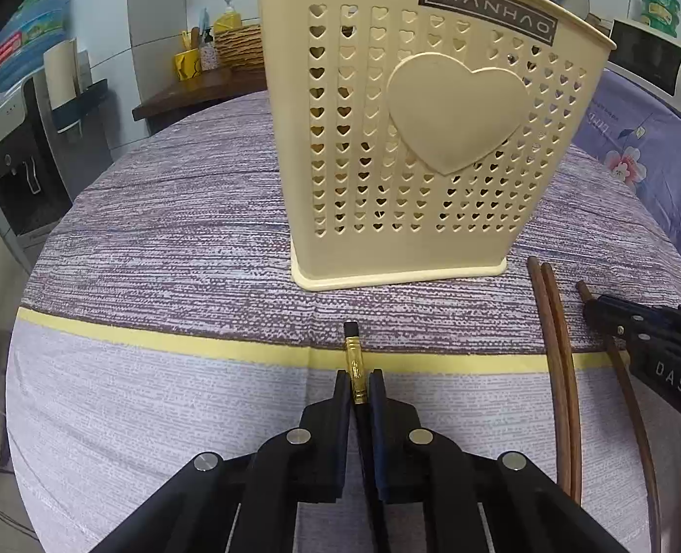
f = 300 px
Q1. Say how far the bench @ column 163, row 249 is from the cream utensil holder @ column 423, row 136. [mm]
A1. 176 millimeters

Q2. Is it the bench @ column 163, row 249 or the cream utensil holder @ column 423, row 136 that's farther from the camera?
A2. The bench

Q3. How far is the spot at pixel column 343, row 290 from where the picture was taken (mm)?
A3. 160 millimeters

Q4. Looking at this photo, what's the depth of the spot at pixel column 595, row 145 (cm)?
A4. 55.4 centimeters

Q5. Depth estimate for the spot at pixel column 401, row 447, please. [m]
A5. 0.070 meters

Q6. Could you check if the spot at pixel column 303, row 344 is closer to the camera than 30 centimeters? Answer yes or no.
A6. Yes

